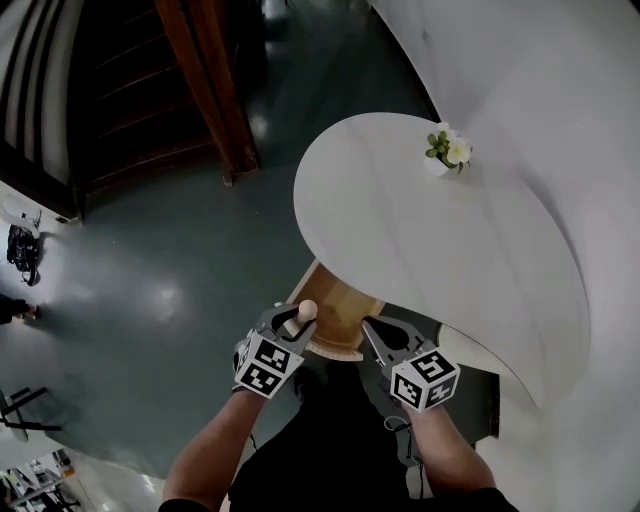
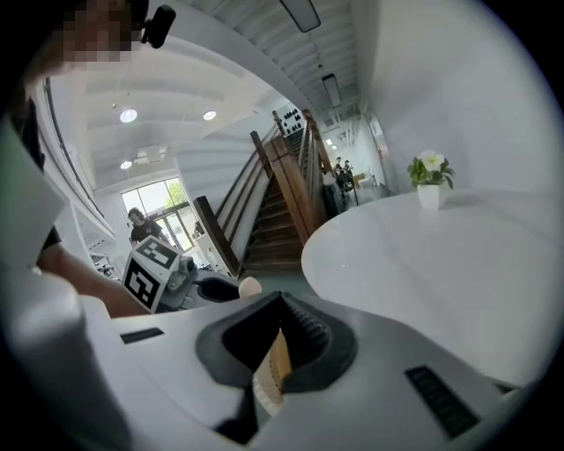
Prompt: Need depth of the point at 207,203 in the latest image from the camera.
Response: ~5.4 feet

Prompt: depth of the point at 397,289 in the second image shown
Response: ~0.5 feet

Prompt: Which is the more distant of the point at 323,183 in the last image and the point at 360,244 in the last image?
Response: The point at 323,183 in the last image

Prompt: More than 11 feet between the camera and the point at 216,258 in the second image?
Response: No

